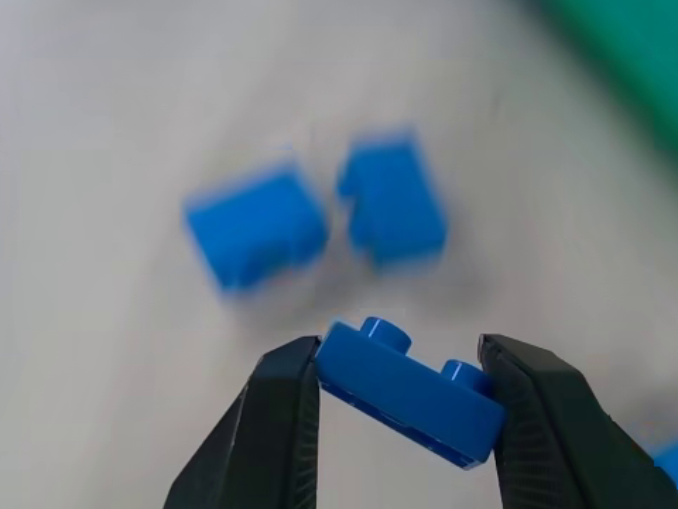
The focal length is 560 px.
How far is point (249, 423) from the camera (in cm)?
7.0
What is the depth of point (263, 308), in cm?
16.3
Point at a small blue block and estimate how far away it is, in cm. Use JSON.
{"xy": [407, 390], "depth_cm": 8.8}
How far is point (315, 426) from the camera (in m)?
0.08
